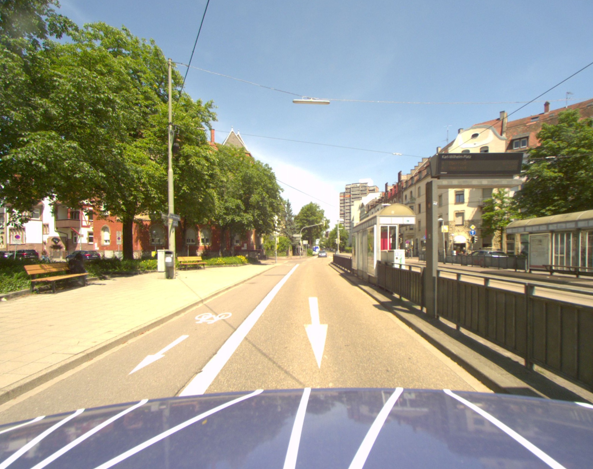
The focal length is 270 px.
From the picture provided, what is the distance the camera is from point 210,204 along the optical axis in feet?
68.6

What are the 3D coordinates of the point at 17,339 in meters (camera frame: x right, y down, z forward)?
(-4.74, 1.80, 4.74)

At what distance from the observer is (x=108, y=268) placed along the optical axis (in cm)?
1540

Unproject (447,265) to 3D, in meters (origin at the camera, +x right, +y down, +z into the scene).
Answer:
(13.07, 2.69, 22.75)

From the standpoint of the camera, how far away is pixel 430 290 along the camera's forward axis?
5.06 meters

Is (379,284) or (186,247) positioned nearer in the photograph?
(379,284)

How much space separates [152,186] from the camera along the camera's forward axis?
52.6 feet

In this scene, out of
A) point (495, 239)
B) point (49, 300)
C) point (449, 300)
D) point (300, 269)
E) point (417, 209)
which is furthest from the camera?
point (417, 209)

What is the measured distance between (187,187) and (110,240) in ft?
89.4

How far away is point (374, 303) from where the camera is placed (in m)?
7.57

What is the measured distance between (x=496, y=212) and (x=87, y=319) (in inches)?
1646

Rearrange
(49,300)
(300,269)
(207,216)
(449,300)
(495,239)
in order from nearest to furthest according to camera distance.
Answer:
(449,300) < (49,300) < (207,216) < (300,269) < (495,239)

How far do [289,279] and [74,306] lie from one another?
30.3ft

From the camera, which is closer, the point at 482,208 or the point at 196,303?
the point at 196,303

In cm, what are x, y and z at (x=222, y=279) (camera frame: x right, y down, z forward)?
(-372, 234, 1390)

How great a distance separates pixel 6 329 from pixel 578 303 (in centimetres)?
1389

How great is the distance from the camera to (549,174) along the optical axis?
22.0 meters

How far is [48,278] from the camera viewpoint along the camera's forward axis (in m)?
9.40

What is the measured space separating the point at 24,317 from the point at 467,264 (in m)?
23.7

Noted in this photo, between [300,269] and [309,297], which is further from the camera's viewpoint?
[300,269]

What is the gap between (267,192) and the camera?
26.6 meters

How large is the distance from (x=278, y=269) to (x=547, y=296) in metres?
16.9

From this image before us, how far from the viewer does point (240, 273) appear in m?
17.3
